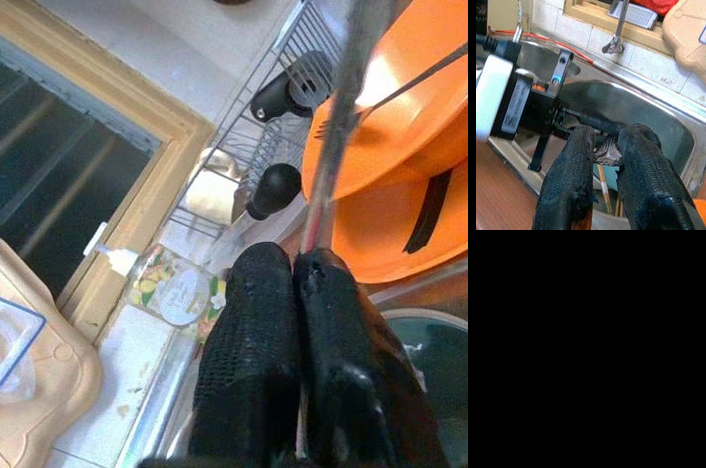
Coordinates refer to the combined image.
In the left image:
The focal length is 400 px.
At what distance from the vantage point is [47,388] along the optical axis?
0.442 meters

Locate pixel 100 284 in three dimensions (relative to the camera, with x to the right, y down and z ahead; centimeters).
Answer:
(-18.3, 7.0, 54.9)

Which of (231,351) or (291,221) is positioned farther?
(291,221)

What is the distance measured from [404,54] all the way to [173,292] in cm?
32.1

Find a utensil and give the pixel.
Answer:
(332, 167)

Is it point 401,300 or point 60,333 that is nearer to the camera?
point 401,300

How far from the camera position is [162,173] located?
27.29 inches

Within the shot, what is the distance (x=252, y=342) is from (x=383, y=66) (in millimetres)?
322

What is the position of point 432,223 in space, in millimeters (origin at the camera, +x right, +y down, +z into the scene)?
(116, -6, 221)

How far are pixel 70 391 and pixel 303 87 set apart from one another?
0.470 m

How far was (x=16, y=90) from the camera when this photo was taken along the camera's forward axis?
0.693m

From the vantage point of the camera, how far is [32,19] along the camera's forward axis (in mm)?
670

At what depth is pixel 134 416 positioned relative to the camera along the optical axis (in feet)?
1.585

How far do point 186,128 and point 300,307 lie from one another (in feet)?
2.378

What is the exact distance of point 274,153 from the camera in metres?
0.594

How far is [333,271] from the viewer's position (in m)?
0.075

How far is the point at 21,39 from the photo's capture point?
672mm
